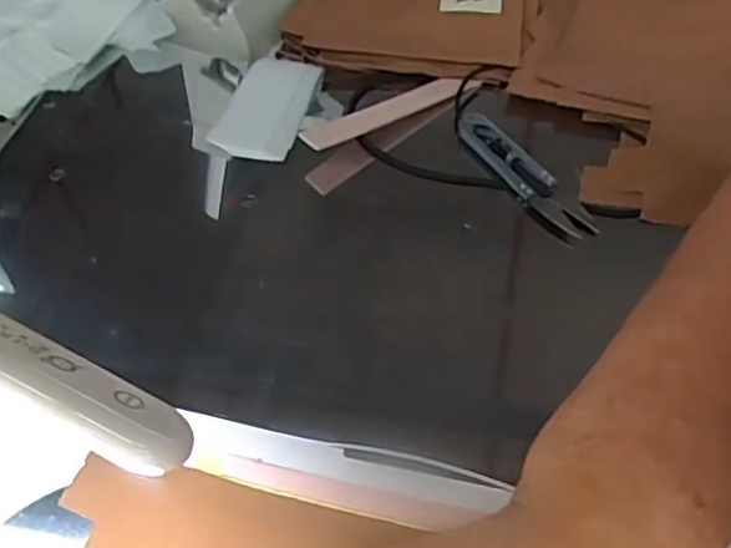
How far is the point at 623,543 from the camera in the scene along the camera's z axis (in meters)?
0.224

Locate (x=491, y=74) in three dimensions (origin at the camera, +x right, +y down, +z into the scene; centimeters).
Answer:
(7.9, -12.5, 46.3)

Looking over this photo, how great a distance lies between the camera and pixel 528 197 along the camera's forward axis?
40.1 cm

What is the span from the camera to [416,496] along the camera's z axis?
303 millimetres

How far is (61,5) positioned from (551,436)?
0.413 meters

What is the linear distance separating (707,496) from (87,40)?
17.38 inches

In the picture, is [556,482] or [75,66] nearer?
[556,482]

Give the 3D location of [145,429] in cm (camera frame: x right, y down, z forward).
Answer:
(-6.0, 4.2, 20.2)

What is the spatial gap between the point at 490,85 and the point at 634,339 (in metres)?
0.244

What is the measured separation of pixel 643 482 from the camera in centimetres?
23.1

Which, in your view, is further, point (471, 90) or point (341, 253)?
point (471, 90)

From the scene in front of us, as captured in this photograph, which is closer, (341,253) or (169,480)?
(169,480)

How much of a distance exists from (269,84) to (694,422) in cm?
33.6

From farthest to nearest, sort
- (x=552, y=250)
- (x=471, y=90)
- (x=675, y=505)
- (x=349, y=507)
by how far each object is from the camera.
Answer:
1. (x=471, y=90)
2. (x=552, y=250)
3. (x=349, y=507)
4. (x=675, y=505)

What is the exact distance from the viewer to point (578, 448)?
0.244 metres

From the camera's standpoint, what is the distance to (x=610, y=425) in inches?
9.69

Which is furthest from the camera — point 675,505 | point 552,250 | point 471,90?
point 471,90

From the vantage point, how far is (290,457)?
1.037 feet

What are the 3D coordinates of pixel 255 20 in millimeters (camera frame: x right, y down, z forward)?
(-73, -168, 490)

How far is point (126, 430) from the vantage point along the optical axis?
0.654 feet

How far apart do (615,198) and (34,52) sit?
14.48 inches

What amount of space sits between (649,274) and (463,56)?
0.183 meters

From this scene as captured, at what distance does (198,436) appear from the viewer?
321 millimetres
